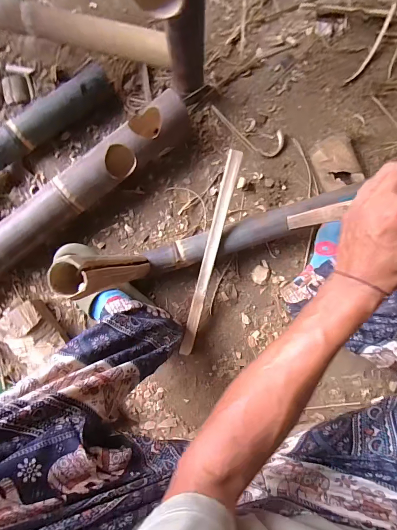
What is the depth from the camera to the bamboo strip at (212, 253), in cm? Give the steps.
Opposite edges: (236, 149), (183, 355)
Actual size parallel to the image plane: about 39.7 cm
Size in the image = sqrt((236 - 183)^2 + (355 - 149)^2) = 213 px
Focal length: about 310 px
Distance = focal length * actual size / size in the image = 310 * 39.7 / 213 = 57.8 cm
